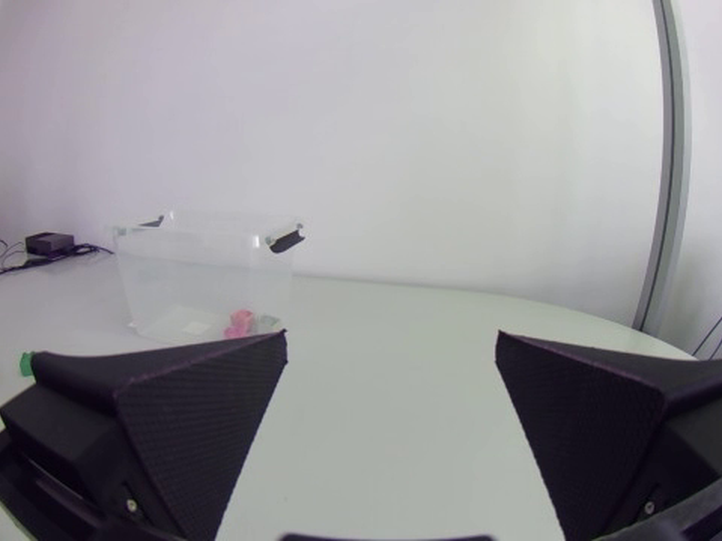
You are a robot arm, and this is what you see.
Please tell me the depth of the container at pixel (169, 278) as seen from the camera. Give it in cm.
The depth is 40.9 cm.
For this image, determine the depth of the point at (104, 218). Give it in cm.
The point at (104, 218) sits about 88.4 cm away.
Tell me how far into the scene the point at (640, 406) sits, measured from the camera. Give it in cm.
Close to 3.9 cm.
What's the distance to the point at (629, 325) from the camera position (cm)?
I'd say 78.1 cm.
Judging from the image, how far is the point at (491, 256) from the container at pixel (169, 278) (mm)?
679 mm
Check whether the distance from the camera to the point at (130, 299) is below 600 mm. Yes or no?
Yes.
